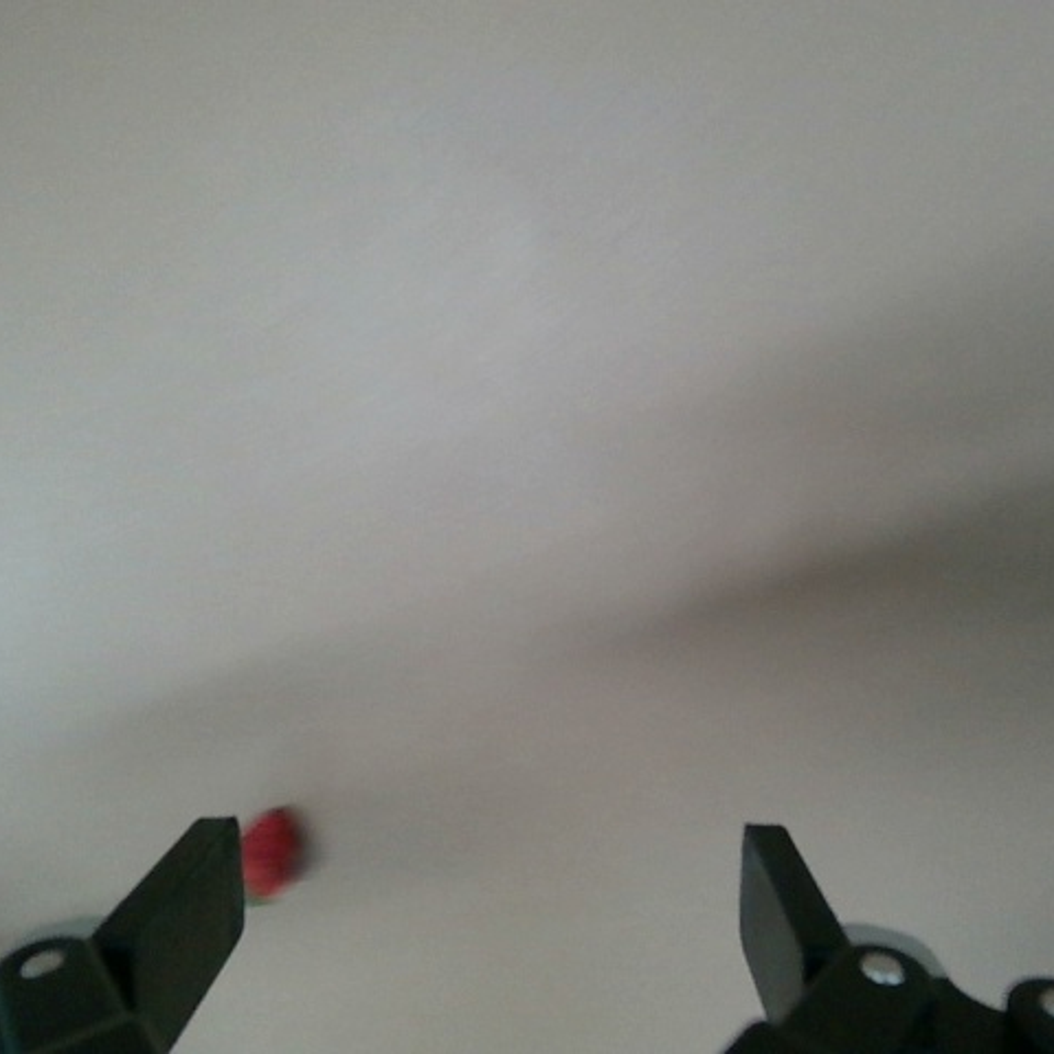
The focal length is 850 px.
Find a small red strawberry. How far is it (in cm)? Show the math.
Pixel: (273, 844)
Endpoints: (273, 809), (273, 896)
Size in pixels = 896 − 809 = 87 px
Real size ≈ 4.0 cm
Depth = focal length × real size ÷ size in pixels = 850 × 4.0 ÷ 87 = 39.1 cm
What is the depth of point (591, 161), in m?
0.281
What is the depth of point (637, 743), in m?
0.332
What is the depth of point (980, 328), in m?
0.272
